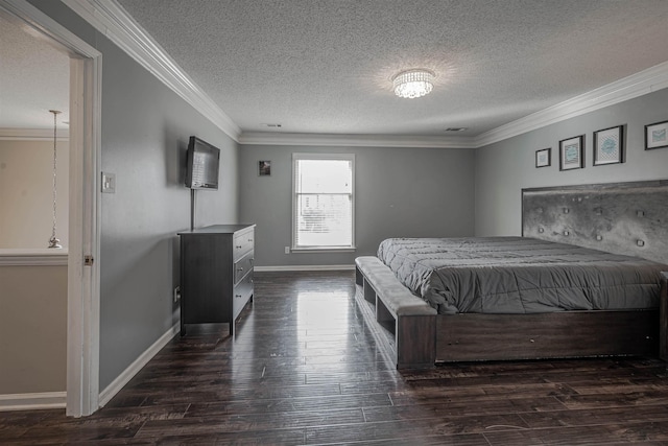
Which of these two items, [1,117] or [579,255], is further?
[1,117]

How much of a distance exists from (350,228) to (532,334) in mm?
3842

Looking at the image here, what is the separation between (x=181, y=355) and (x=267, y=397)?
1.01 metres

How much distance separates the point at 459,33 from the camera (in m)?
2.39

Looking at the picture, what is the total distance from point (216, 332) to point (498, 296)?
2.50m

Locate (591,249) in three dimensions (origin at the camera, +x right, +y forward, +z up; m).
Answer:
(2.80, 3.61, -0.28)

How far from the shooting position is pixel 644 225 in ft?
10.1

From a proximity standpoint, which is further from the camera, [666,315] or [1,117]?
[1,117]

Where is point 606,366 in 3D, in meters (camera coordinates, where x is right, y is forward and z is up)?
(2.04, 2.47, -1.07)

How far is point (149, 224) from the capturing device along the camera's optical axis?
2.63m

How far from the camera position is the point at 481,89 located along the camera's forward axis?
357 cm

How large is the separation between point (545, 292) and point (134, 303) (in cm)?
304

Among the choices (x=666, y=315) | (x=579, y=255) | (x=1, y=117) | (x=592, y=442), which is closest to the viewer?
(x=592, y=442)

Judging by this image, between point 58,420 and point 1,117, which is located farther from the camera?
point 1,117

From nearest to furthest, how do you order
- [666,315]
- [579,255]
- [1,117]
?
[666,315] < [579,255] < [1,117]

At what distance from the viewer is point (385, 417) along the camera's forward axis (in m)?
1.86

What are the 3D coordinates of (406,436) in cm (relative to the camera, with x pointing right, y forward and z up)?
(38, 171, -110)

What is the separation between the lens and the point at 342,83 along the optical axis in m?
3.38

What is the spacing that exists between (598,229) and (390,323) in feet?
8.10

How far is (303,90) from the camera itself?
3602 millimetres

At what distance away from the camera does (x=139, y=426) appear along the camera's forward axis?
1785mm

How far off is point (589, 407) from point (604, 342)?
0.88 m

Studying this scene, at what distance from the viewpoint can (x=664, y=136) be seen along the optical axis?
9.66 feet
